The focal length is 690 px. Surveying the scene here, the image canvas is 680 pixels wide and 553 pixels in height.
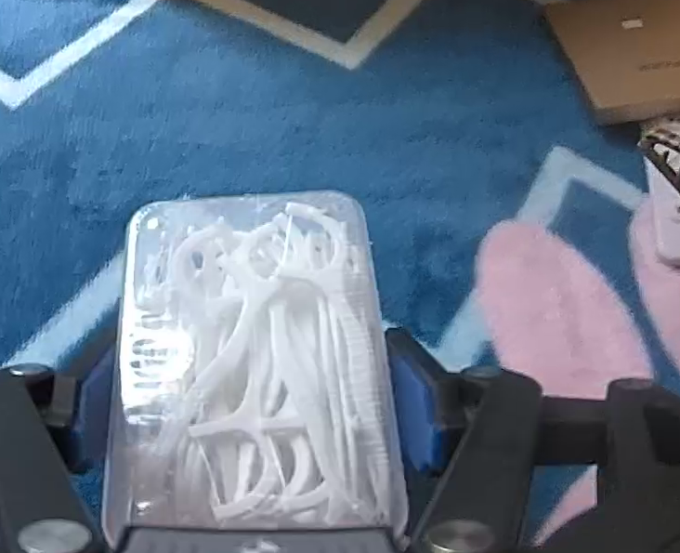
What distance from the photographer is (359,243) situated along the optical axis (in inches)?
5.75

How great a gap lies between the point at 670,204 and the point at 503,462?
211mm

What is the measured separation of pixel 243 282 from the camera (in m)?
0.142

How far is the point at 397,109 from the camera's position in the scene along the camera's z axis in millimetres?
285

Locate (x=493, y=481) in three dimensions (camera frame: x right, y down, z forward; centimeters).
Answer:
(1.8, 2.4, 7.8)

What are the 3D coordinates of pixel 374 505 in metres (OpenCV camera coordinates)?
(0.007, 0.041, 0.120)

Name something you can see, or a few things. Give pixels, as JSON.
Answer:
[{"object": "clear floss pick case", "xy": [255, 354]}]

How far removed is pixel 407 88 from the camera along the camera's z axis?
29.3 cm

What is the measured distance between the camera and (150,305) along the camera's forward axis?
139mm

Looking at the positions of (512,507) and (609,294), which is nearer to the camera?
(512,507)

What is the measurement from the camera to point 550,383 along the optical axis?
21.7 centimetres

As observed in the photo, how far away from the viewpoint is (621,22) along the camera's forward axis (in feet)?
1.017

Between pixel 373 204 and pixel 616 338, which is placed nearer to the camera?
pixel 616 338

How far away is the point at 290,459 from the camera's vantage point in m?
0.123

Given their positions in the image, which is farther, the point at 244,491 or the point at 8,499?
the point at 244,491

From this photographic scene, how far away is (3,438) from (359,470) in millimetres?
63

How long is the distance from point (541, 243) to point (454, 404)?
155mm

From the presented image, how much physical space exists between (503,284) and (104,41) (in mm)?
214
